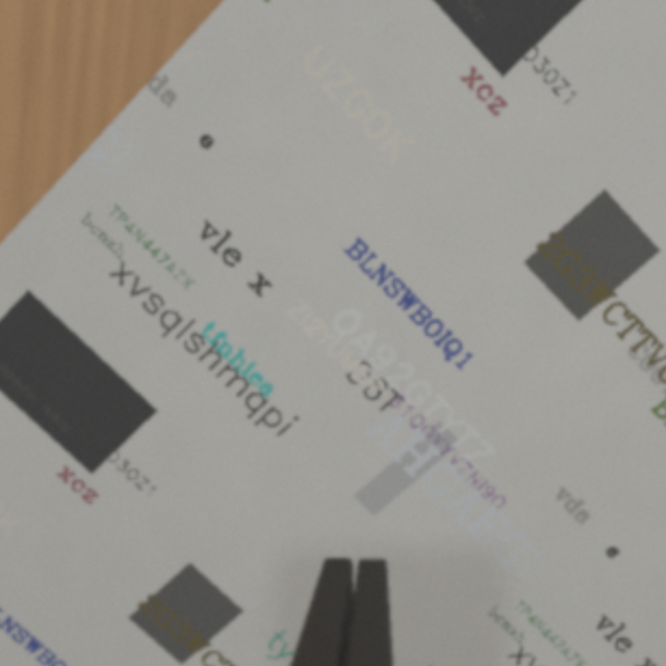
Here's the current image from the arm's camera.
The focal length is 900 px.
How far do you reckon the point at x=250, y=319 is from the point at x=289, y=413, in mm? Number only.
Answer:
24
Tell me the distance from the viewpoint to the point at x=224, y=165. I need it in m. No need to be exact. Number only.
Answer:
0.20
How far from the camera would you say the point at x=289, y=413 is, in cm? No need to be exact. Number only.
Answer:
21
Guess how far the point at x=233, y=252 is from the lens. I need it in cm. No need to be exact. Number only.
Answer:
20
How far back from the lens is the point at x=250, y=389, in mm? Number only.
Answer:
211
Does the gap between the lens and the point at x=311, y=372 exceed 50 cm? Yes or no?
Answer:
No.
